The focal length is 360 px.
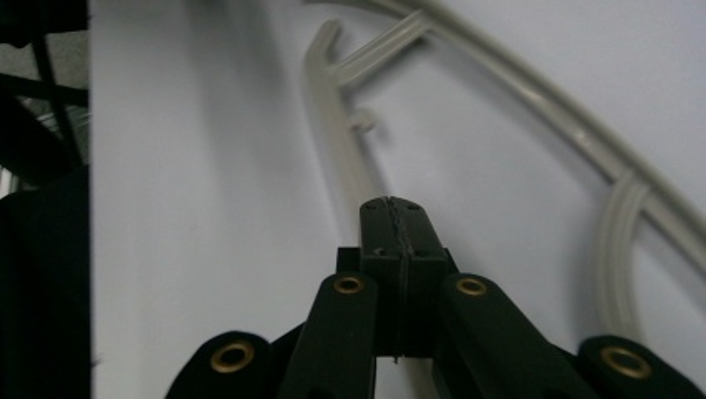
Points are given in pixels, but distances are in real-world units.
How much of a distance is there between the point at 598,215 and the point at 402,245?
7.7 centimetres

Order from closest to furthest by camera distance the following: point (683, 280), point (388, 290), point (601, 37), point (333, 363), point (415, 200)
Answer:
point (333, 363)
point (388, 290)
point (683, 280)
point (415, 200)
point (601, 37)

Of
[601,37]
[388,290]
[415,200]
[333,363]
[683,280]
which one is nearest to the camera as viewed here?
[333,363]

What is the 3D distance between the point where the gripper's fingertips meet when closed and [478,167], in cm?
5.0

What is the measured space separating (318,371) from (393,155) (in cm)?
11.7

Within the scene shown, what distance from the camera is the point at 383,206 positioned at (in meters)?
0.095

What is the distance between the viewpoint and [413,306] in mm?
74

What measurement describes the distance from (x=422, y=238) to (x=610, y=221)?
66mm

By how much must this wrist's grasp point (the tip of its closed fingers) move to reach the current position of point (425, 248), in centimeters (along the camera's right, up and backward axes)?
(0.6, -0.4, 3.7)

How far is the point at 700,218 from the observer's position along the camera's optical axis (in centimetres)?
10.0

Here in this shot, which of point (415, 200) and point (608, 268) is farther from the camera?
point (415, 200)

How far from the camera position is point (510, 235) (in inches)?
4.67

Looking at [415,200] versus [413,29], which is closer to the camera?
[415,200]

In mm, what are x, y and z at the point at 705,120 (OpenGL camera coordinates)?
(141, 32, -144)

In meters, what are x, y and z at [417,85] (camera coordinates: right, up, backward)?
(0.031, 0.054, -0.171)

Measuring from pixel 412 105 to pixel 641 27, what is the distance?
11.1 centimetres

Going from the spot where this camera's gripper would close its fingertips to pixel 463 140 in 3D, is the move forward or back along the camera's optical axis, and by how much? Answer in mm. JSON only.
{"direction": "forward", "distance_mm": 36}

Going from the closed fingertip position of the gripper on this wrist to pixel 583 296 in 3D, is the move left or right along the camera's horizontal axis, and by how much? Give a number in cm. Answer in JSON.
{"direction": "right", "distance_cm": 5.5}

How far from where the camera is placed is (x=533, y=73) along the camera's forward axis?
0.489ft

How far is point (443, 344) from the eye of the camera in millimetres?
68

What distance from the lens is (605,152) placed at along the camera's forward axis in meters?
0.125

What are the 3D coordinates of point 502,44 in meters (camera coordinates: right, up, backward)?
(0.072, 0.075, -0.173)

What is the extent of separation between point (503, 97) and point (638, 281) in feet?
0.292

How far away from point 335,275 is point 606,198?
0.319 ft

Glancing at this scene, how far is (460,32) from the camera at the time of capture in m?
0.171

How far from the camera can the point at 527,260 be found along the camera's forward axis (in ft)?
0.368
